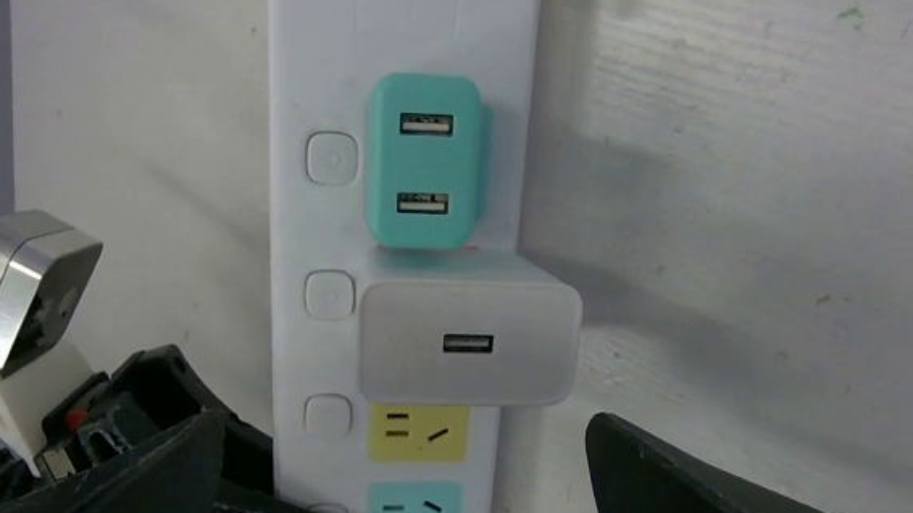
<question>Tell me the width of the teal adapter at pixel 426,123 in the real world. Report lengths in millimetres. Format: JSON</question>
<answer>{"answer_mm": 27}</answer>
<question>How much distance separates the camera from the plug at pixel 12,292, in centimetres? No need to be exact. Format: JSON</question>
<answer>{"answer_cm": 18}</answer>
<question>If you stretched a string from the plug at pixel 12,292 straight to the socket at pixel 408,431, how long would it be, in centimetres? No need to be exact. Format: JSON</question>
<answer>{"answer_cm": 12}</answer>
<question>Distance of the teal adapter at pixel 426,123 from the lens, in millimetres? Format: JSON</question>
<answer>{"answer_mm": 145}</answer>
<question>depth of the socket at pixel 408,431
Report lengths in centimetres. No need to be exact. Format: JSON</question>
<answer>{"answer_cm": 21}</answer>
